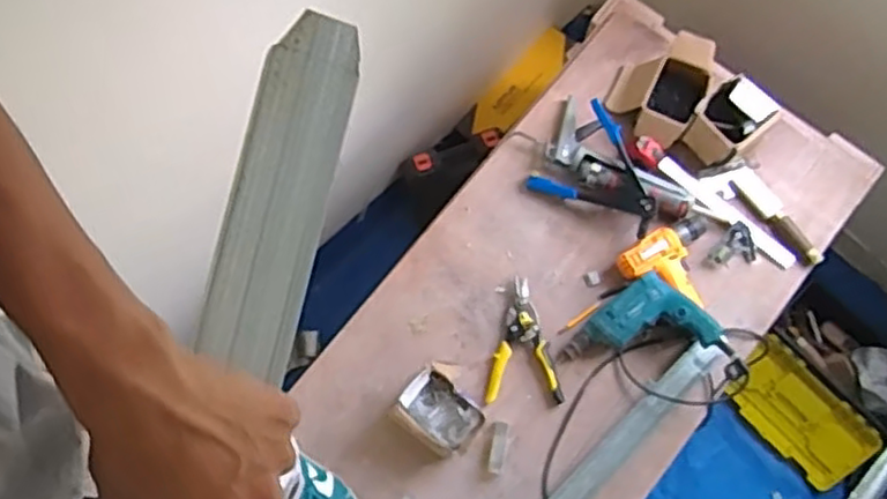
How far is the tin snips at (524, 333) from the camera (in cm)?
144.8
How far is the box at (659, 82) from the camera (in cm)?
153.4
